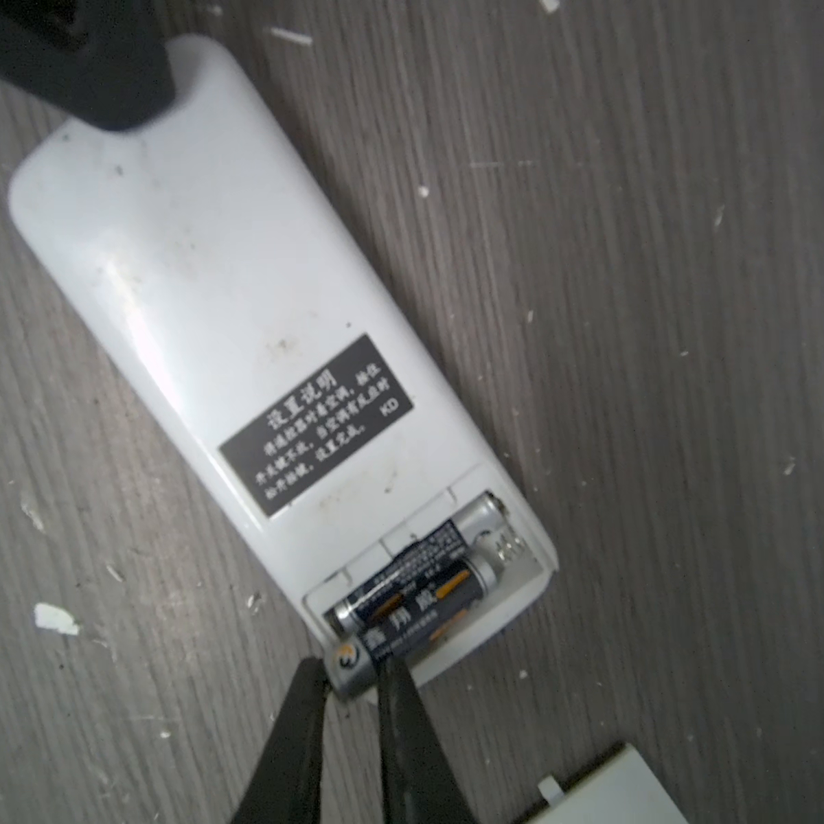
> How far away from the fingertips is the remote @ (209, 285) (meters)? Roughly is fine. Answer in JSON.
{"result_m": 0.08}
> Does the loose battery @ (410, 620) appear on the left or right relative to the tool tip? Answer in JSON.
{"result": "right"}
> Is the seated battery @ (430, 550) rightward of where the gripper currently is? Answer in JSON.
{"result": true}
